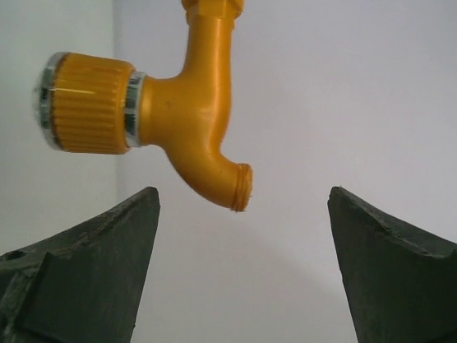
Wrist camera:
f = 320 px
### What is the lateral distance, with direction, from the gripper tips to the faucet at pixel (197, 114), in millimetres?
Left 17 mm.

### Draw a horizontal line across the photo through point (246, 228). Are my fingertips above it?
Yes.

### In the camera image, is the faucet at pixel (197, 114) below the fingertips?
No.

